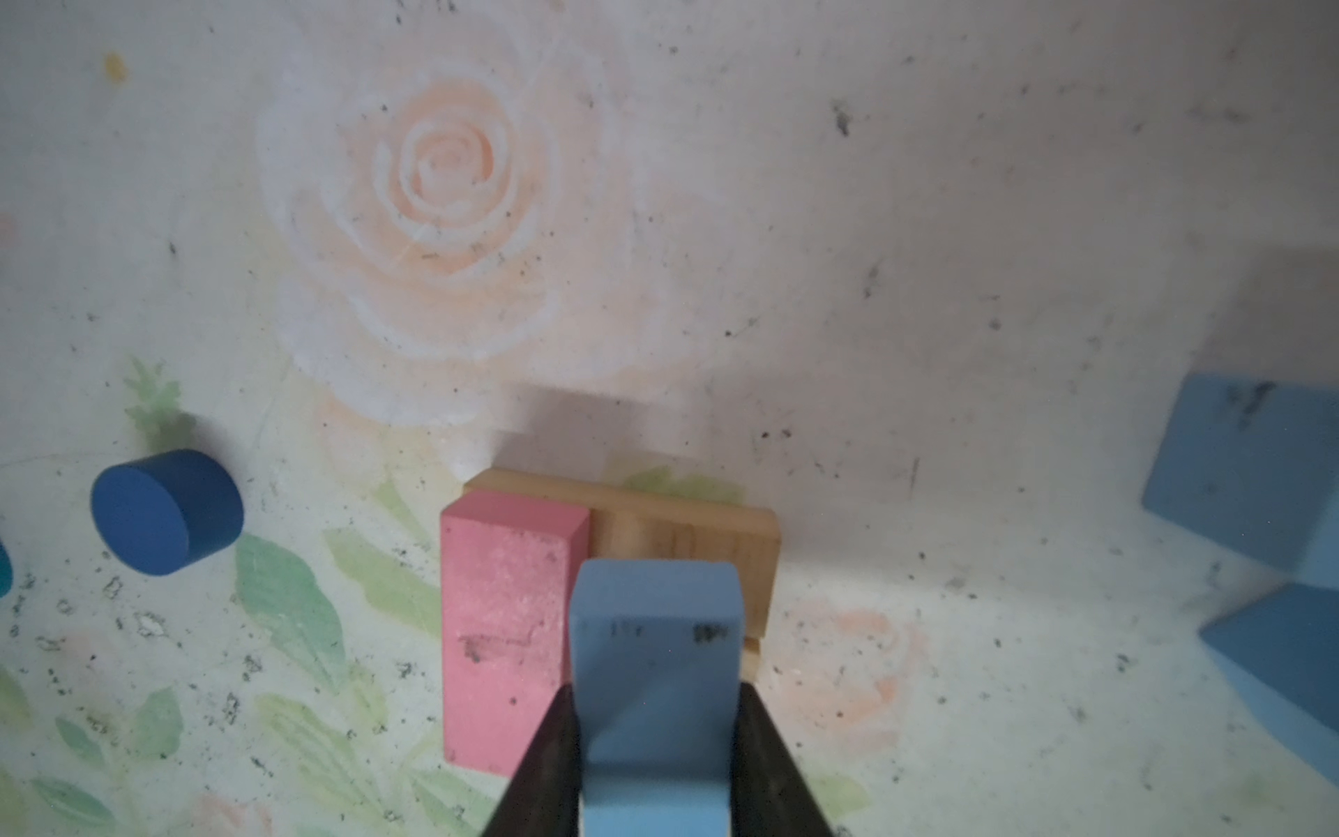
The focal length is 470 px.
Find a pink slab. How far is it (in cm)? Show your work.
Pixel: (506, 623)
Edges: (479, 771), (521, 495)
Apparent span = sqrt((521 - 479)^2 + (771 - 495)^2) = 279 px
Real span: about 6.2 cm
Distance = focal length * real span / apparent span = 470 * 6.2 / 279 = 10.4 cm
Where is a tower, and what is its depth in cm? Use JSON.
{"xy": [688, 529], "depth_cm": 10.6}
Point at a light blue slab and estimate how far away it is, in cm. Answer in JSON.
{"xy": [655, 638], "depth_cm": 7.6}
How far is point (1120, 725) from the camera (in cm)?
11.7
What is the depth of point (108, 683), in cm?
16.5
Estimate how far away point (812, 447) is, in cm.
11.2
